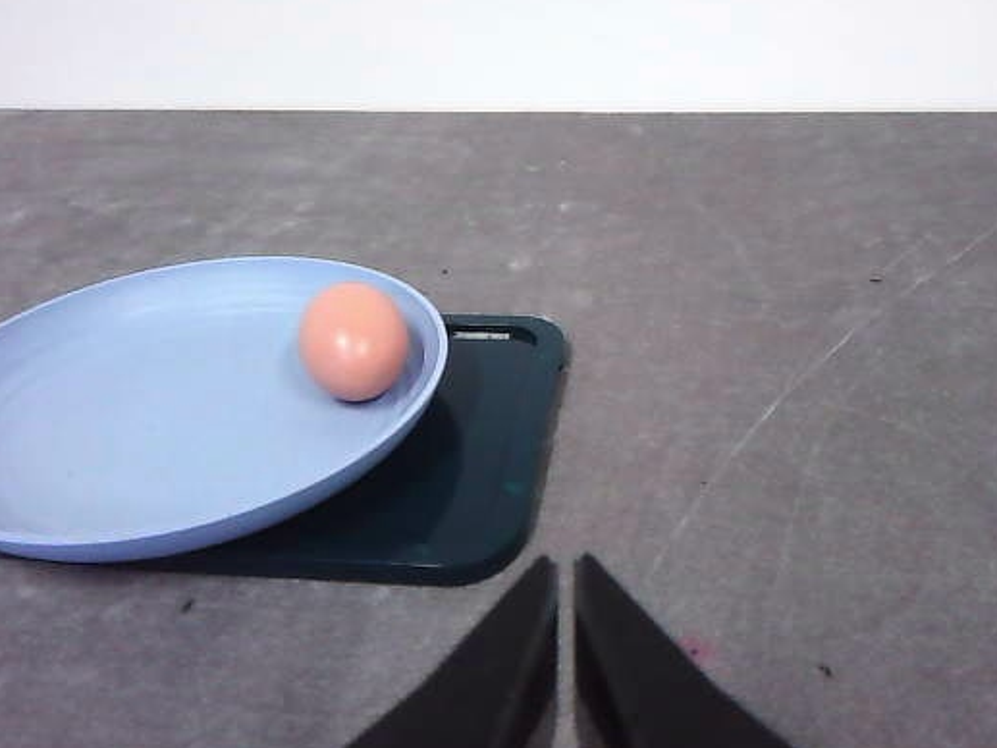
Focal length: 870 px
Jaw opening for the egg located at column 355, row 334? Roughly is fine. Just about 4 centimetres.
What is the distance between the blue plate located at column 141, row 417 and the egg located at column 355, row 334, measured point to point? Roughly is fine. ~10 centimetres
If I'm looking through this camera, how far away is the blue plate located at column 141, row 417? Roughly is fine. Depth: 35 centimetres.
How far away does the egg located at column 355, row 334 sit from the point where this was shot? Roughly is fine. 34 centimetres or so.
